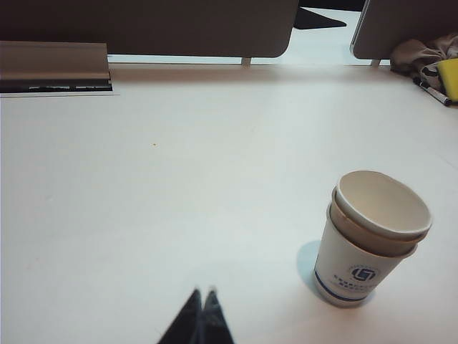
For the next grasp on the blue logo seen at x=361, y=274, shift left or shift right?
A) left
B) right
B) right
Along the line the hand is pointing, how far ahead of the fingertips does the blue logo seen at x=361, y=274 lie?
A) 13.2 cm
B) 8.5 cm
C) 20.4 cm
A) 13.2 cm
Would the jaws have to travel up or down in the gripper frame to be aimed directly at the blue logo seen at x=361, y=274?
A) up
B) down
B) down
